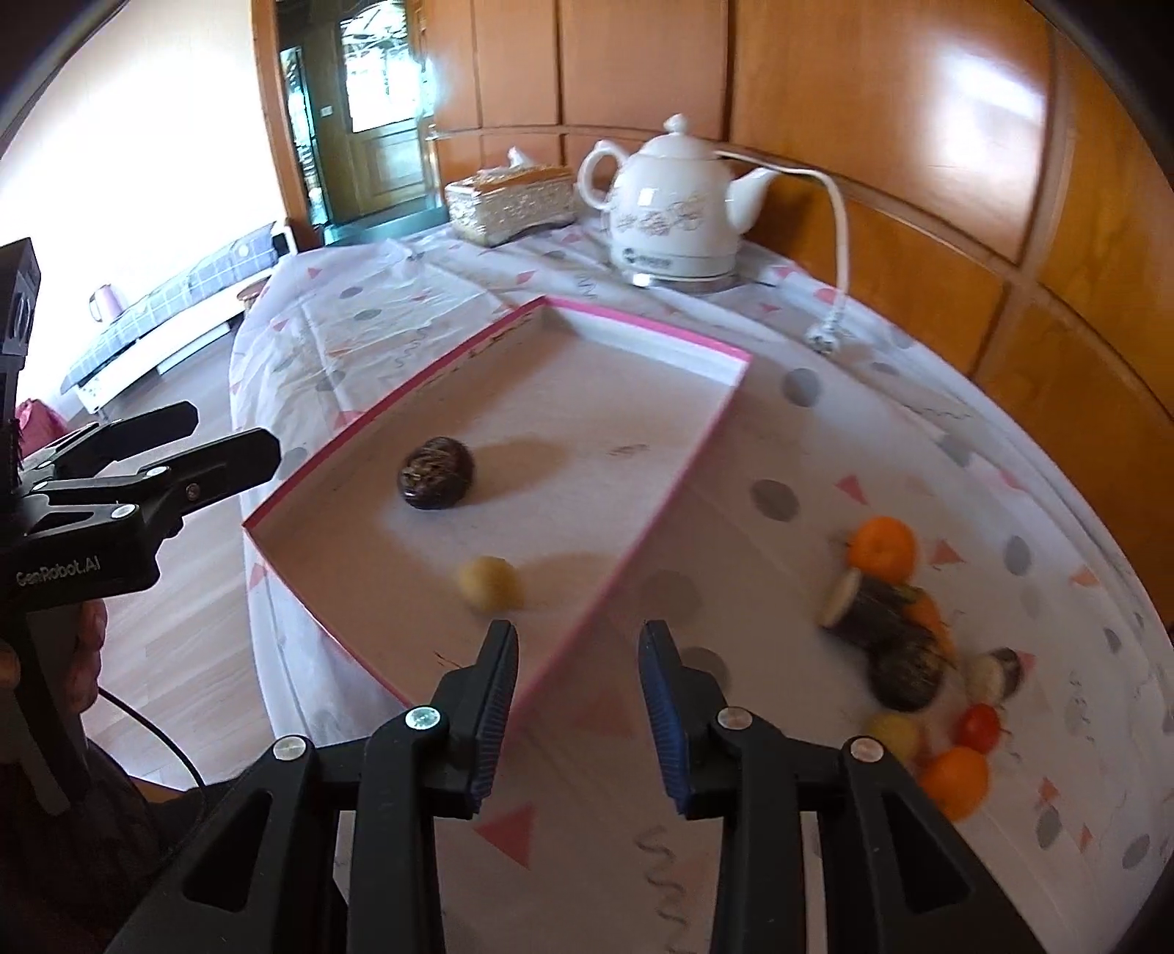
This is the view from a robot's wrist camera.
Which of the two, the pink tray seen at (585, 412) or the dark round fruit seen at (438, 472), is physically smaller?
the dark round fruit
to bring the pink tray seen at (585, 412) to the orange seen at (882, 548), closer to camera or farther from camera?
closer
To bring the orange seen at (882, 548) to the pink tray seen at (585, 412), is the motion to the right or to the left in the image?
left
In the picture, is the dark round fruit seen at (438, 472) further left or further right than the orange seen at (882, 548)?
left
